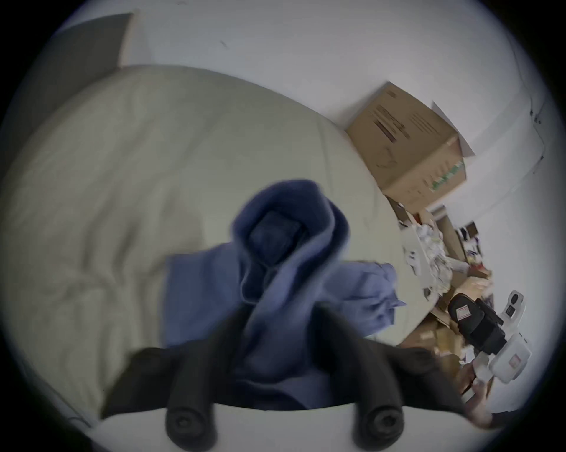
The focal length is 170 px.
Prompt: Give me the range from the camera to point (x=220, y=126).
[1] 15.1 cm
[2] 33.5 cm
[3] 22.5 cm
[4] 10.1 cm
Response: [2]

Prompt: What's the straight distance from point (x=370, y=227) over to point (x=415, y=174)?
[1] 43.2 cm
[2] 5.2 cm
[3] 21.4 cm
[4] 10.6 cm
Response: [1]

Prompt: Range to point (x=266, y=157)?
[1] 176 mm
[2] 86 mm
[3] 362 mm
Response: [3]

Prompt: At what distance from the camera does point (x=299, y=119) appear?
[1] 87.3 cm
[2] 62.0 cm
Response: [2]

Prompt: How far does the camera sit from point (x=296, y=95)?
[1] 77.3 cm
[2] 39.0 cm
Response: [1]

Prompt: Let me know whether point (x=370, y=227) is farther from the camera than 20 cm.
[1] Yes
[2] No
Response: [1]

